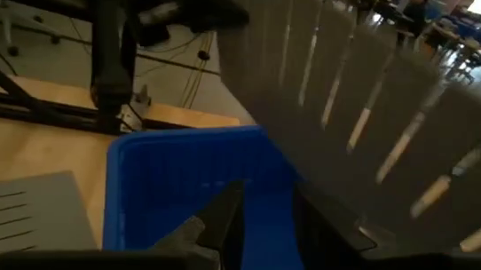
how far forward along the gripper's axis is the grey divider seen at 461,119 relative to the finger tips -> 5.4 cm
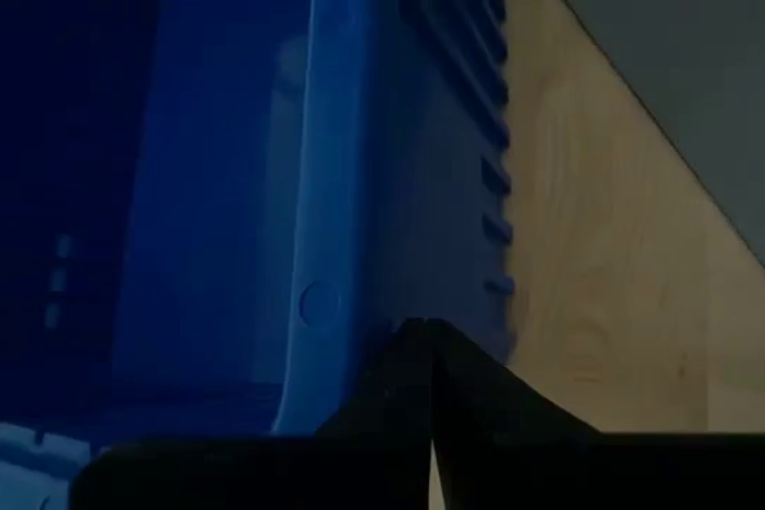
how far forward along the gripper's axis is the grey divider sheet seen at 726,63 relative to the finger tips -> 15.5 cm
